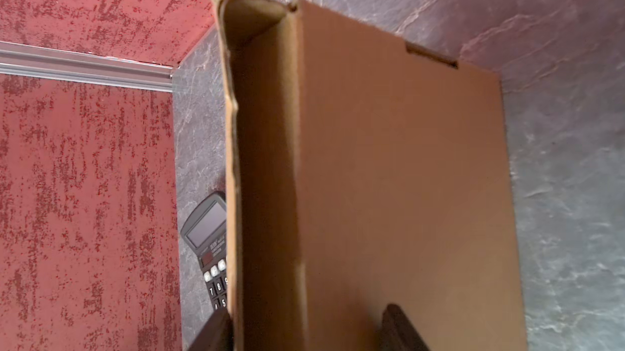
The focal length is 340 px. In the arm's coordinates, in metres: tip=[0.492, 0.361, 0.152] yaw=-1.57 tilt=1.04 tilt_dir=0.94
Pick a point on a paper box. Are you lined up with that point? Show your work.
Paper box: at (375, 178)
Going straight down, the gripper lands at: (299, 325)
Offset right in the image ≈ 0.012 m
Offset up in the image ≈ 0.038 m
Image right, in the arm's axes = (cos(yaw), sin(yaw)) = (cos(-1.57), sin(-1.57)) = (0.001, -1.000)
Image up, in the arm's axes = (-sin(yaw), cos(yaw)) = (1.000, 0.001)
Move = offset right * image right + offset up * image up = 0.012 * (0.001, -1.000) + 0.038 * (1.000, 0.001) = (0.038, -0.012) m
Goal = tip + move = (0.492, 0.361) + (0.038, -0.012) = (0.530, 0.349) m
Length of the move = sqrt(0.038^2 + (-0.012)^2) = 0.040 m
Lined up (within 0.02 m)? 0.040 >= 0.02, so no
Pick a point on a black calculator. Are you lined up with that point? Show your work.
Black calculator: at (210, 246)
Going straight down, the gripper lands at: (299, 325)
Offset right in the image ≈ -0.300 m
Offset up in the image ≈ -0.051 m, after correcting for the viewing angle (in raw pixels, the point is above the landing spot)
Image right, in the arm's axes = (cos(yaw), sin(yaw)) = (cos(-1.57), sin(-1.57)) = (0.001, -1.000)
Image up, in the arm's axes = (-sin(yaw), cos(yaw)) = (1.000, 0.001)
Move = offset right * image right + offset up * image up = -0.300 * (0.001, -1.000) + (-0.051) * (1.000, 0.001) = (-0.051, 0.300) m
Goal = tip + move = (0.492, 0.361) + (-0.051, 0.300) = (0.441, 0.661) m
Length of the move = sqrt((-0.051)^2 + 0.300^2) = 0.304 m
Lined up (within 0.02 m)? 0.304 >= 0.02, so no
